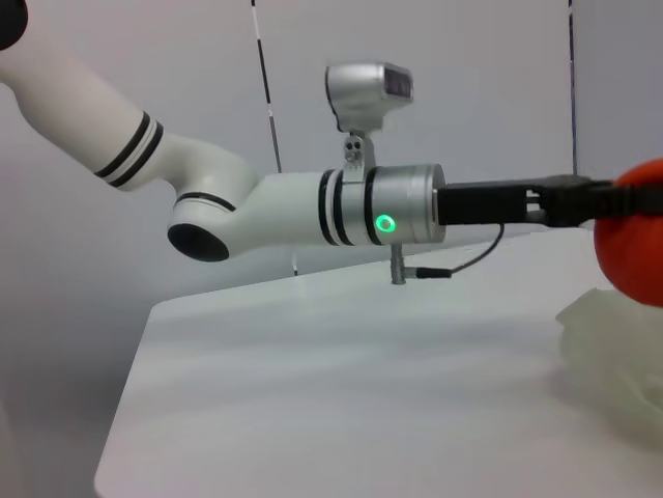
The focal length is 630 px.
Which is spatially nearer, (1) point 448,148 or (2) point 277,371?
(2) point 277,371

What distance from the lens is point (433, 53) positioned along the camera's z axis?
2.671 feet

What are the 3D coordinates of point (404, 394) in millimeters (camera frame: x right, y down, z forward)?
(54, 117, 508)

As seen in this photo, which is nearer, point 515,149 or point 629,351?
point 629,351

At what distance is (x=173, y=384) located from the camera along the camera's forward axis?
1.905 feet

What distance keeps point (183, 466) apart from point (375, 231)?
22.1cm

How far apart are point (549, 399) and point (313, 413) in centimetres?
18.0

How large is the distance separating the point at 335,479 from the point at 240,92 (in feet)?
1.747

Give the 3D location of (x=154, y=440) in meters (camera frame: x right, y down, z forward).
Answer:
(-0.142, 0.148, 0.491)

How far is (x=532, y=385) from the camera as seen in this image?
1.633 ft

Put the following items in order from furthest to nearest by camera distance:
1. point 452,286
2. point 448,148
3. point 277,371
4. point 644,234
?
point 448,148 → point 452,286 → point 277,371 → point 644,234

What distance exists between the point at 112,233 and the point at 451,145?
45.9 centimetres

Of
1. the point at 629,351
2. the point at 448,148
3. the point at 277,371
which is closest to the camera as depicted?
the point at 629,351

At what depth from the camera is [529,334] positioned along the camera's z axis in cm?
58.6

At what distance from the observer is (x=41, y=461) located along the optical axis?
876mm

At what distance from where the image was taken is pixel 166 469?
1.478 ft

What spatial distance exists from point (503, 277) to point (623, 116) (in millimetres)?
242

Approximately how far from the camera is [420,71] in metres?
0.818

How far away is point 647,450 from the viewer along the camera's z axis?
402mm

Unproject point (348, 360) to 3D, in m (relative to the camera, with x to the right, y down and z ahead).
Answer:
(0.010, 0.102, 0.580)

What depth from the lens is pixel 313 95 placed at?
810 mm

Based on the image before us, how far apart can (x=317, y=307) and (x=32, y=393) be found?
42.3 cm

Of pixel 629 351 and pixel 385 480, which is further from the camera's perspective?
pixel 629 351
